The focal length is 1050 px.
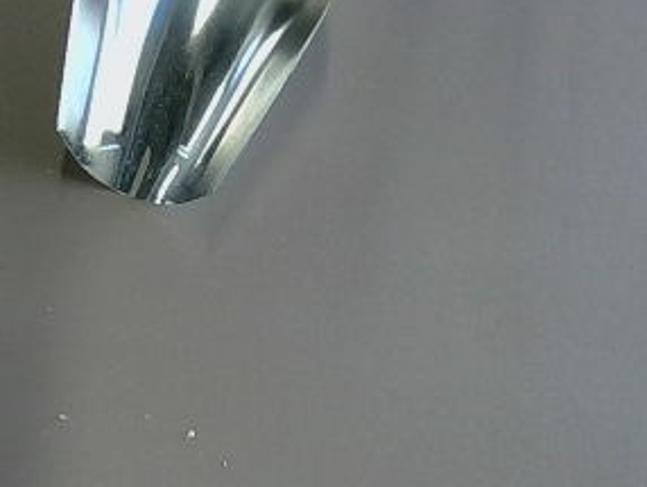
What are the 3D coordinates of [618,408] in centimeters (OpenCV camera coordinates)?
(11.6, 6.6, 43.6)

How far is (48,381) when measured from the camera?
1.345 ft

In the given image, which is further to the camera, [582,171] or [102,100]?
[582,171]

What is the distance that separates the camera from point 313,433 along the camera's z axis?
42.1cm

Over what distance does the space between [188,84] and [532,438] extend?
19.5cm

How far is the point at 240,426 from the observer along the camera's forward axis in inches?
16.44

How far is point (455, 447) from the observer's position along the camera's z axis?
42.7 cm

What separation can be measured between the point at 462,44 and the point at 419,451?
165 millimetres

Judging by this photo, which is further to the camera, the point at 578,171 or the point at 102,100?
the point at 578,171

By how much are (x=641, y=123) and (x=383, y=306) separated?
0.421ft

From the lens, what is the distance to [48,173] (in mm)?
415

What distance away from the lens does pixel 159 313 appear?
1.367ft

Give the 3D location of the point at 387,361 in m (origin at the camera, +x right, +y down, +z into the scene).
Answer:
(0.025, 0.047, 0.426)

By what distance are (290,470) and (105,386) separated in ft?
0.27

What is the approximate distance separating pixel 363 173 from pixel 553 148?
0.08 meters

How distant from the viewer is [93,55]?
1.300 feet

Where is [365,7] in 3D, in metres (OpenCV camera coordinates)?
(0.017, -0.096, 0.434)

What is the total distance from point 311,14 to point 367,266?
0.10 m

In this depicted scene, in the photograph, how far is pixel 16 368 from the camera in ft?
1.34

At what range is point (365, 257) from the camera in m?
0.43
